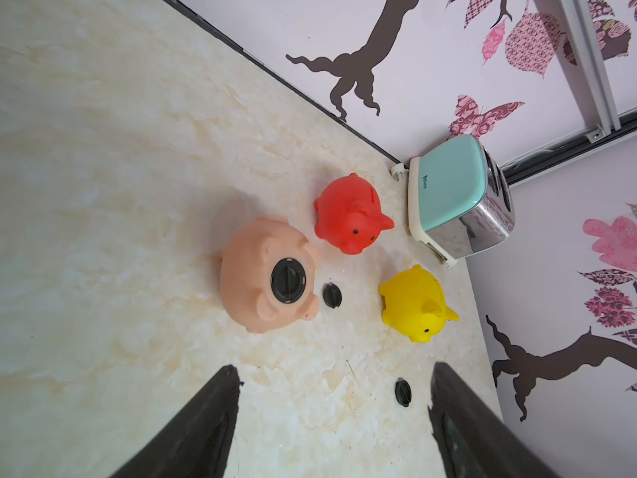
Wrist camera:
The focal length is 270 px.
Between point (224, 279) and point (275, 443), the one that lies farther from the camera is point (275, 443).
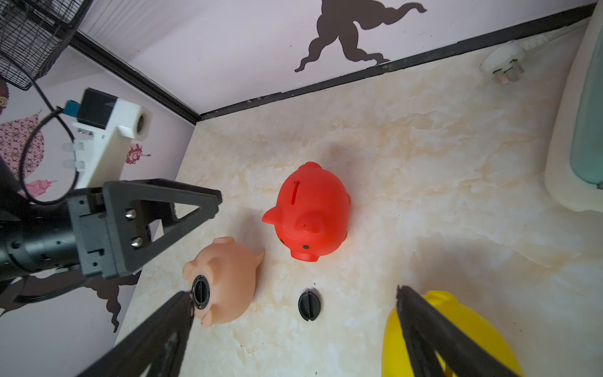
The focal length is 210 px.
Between point (334, 159) and point (218, 178), the one that lies farther from the camera is point (218, 178).
